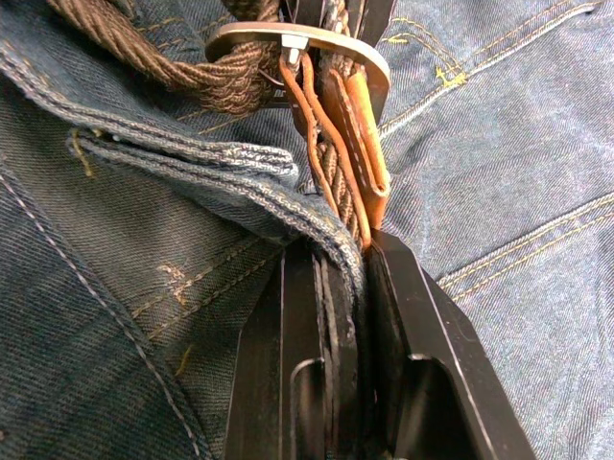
Input: From this vantage point, how far off is pixel (x=587, y=330)?
Output: I'd estimate 16.7 centimeters.
Input: For this image, determine the depth of pixel (x=539, y=383).
Output: The depth is 15.2 centimeters.
Input: how far is pixel (x=298, y=297) from pixel (x=571, y=300) in real life
Output: I get 15.8 centimeters.
Input: How far away does pixel (x=298, y=297) sit from the point where this was shot?
Output: About 6.6 centimeters.
Input: Is pixel (x=271, y=333) more remote from the camera than pixel (x=571, y=300)? (yes/no)
Output: no
Input: I need to know: is pixel (x=504, y=165) nearer the camera than pixel (x=191, y=333) is? (yes/no)
Output: no
Input: what's the real distance pixel (x=504, y=165) to pixel (x=587, y=330)
Output: Estimated: 8.3 centimeters.
